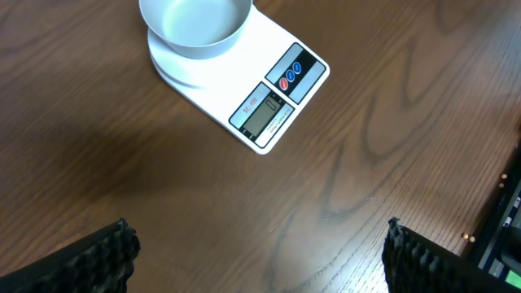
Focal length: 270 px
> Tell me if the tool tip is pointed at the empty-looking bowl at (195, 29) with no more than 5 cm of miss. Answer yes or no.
no
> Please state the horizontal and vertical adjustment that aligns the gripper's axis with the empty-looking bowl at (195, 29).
8 cm to the left / 6 cm up
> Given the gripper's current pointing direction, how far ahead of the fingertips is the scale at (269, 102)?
25 cm
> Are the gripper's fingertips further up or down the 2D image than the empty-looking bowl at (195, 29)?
down
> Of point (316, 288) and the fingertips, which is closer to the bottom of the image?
point (316, 288)
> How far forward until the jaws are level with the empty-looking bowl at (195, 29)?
28 cm
